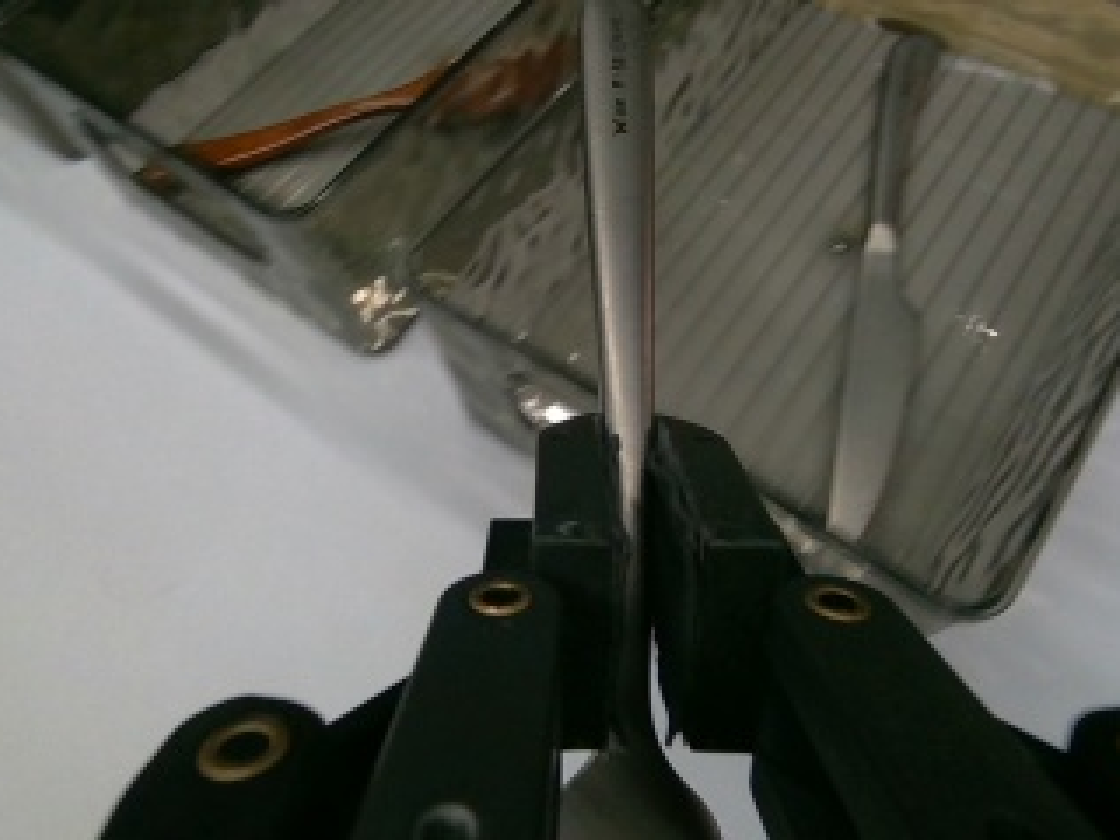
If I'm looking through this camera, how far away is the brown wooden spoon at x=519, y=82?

24.6 centimeters

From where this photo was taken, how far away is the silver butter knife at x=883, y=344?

25.0 centimeters

